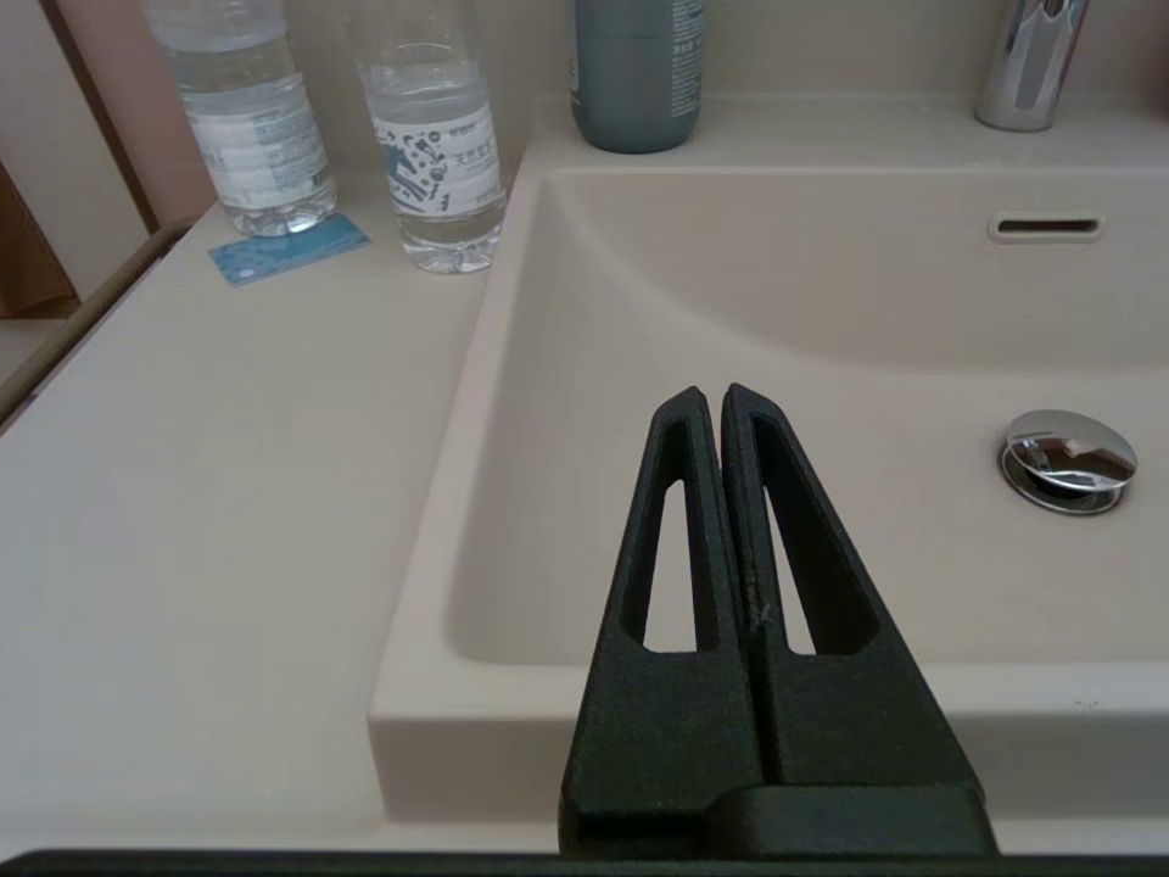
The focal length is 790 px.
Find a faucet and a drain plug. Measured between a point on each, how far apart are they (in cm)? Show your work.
Faucet: at (1046, 59), depth: about 44.8 cm
Drain plug: at (1067, 461), depth: about 41.6 cm
Difference in the image plane: about 23.3 cm
Depth difference = 44.8 - 41.6 = 3.2 cm
Straight-line distance = sqrt(difference in the image plane^2 + depth difference^2) = sqrt(23.3^2 + 3.2^2) = 23.5 cm
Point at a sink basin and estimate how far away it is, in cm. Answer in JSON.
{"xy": [1164, 643], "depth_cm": 34.6}
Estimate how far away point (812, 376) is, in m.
0.483
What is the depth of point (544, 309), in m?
0.366
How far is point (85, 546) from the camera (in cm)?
31.1
